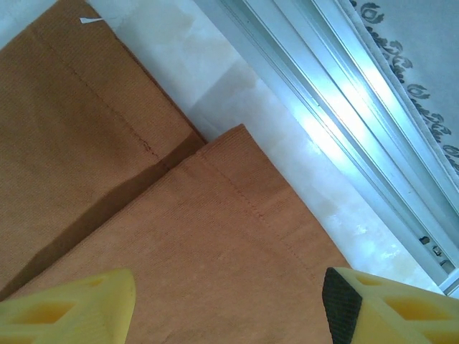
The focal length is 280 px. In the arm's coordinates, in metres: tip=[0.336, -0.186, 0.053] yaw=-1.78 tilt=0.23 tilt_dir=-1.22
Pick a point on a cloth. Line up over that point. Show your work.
Cloth: at (228, 256)
Spot straight below the gripper: (212, 219)
Error right in the picture ~ 0.008 m
Error up in the picture ~ -0.023 m
Picture right, in the arm's axes = (cos(yaw), sin(yaw)) = (cos(-1.78), sin(-1.78)) = (-0.208, -0.978)
Picture up, in the arm's axes = (-sin(yaw), cos(yaw)) = (0.978, -0.208)
Move = error right * picture right + error up * picture up = 0.008 * (-0.208, -0.978) + (-0.023) * (0.978, -0.208) = (-0.024, -0.003) m
Goal = tip + move = (0.336, -0.186) + (-0.024, -0.003) = (0.312, -0.189) m
Distance to move = sqrt((-0.024)**2 + (-0.003)**2) = 0.024 m
Lined up before the move (within 0.02 m)? 0.024 >= 0.02, so no
